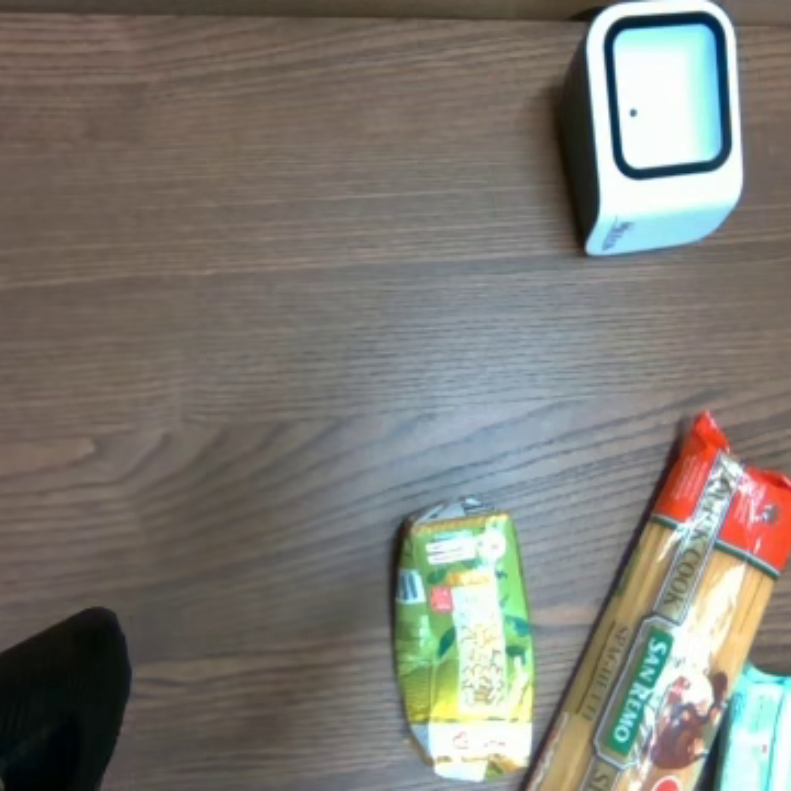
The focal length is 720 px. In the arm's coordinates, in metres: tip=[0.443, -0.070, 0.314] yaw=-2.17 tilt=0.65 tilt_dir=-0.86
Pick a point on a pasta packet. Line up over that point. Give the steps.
Pasta packet: at (466, 671)
Spot straight below the gripper: (382, 551)
Offset right in the image ≈ 0.043 m
Offset up in the image ≈ -0.060 m
Image right, in the arm's axes = (cos(yaw), sin(yaw)) = (cos(-2.17), sin(-2.17)) = (-0.564, -0.826)
Image up, in the arm's axes = (-sin(yaw), cos(yaw)) = (0.826, -0.564)
Move = offset right × image right + offset up × image up = 0.043 × (-0.564, -0.826) + (-0.060) × (0.826, -0.564) = (-0.074, -0.002) m
Goal = tip + move = (0.443, -0.070) + (-0.074, -0.002) = (0.369, -0.072) m
Length of the move = √((-0.074)² + (-0.002)²) = 0.074 m
Lined up to begin with (within 0.02 m)? 0.074 ≥ 0.02, so no
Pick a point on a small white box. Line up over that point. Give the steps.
Small white box: at (651, 124)
Spot straight below the gripper: (382, 551)
Offset right in the image ≈ 0.136 m
Offset up in the image ≈ 0.233 m
Image right, in the arm's axes = (cos(yaw), sin(yaw)) = (cos(-2.17), sin(-2.17)) = (-0.564, -0.826)
Image up, in the arm's axes = (-sin(yaw), cos(yaw)) = (0.826, -0.564)
Move = offset right × image right + offset up × image up = 0.136 × (-0.564, -0.826) + 0.233 × (0.826, -0.564) = (0.116, -0.244) m
Goal = tip + move = (0.443, -0.070) + (0.116, -0.244) = (0.559, -0.314) m
Length of the move = √(0.116² + (-0.244)²) = 0.270 m
Lined up to begin with (within 0.02 m)? 0.270 ≥ 0.02, so no
